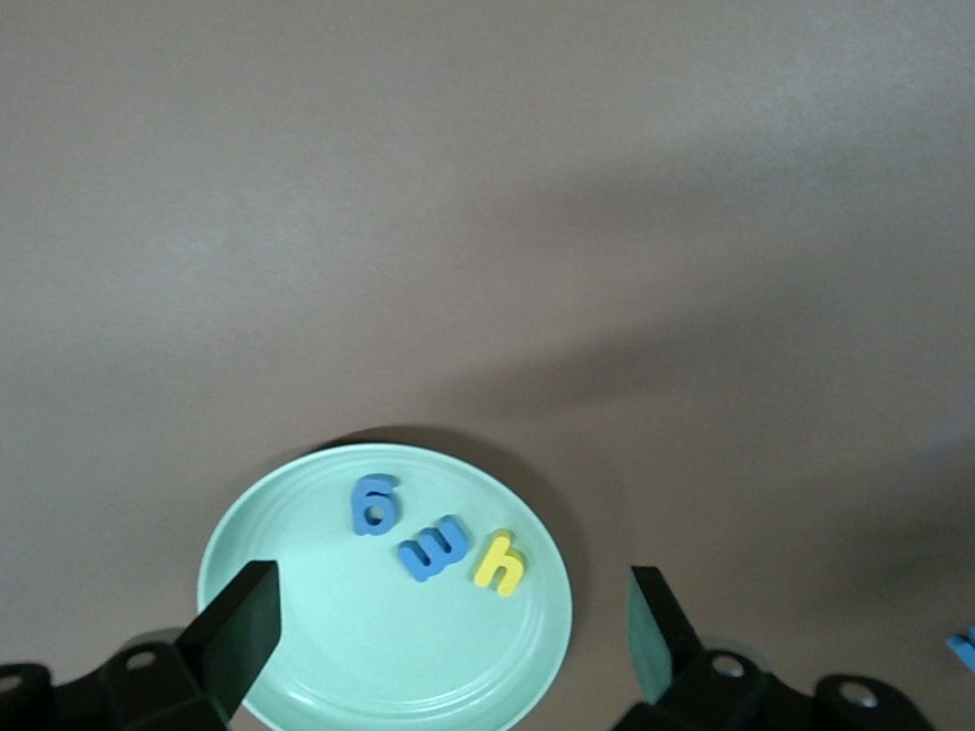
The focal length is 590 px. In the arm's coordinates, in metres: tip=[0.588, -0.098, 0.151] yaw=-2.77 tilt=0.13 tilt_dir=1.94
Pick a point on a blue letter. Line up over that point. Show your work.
Blue letter: pixel (437, 547)
Where the gripper would land: (472, 425)
Offset right in the image ≈ -0.020 m
Offset up in the image ≈ -0.066 m
Image right, in the arm's axes = (cos(yaw), sin(yaw)) = (cos(-2.77), sin(-2.77)) = (-0.932, -0.363)
Image up, in the arm's axes = (-sin(yaw), cos(yaw)) = (0.363, -0.932)
Move = offset right * image right + offset up * image up = -0.020 * (-0.932, -0.363) + (-0.066) * (0.363, -0.932) = (-0.005, 0.069) m
Goal = tip + move = (0.588, -0.098) + (-0.005, 0.069) = (0.583, -0.029) m
Length of the move = sqrt((-0.005)^2 + 0.069^2) = 0.069 m
Lined up before the move (within 0.02 m)? 0.069 >= 0.02, so no
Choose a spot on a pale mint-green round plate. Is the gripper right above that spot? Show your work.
Pale mint-green round plate: pixel (390, 651)
Where the gripper would land: (472, 425)
Offset right in the image ≈ -0.052 m
Offset up in the image ≈ -0.138 m
Image right, in the arm's axes = (cos(yaw), sin(yaw)) = (cos(-2.77), sin(-2.77)) = (-0.932, -0.363)
Image up, in the arm's axes = (-sin(yaw), cos(yaw)) = (0.363, -0.932)
Move = offset right * image right + offset up * image up = -0.052 * (-0.932, -0.363) + (-0.138) * (0.363, -0.932) = (-0.002, 0.147) m
Goal = tip + move = (0.588, -0.098) + (-0.002, 0.147) = (0.586, 0.049) m
Length of the move = sqrt((-0.002)^2 + 0.147^2) = 0.147 m
Lined up (within 0.02 m)? 0.147 >= 0.02, so no
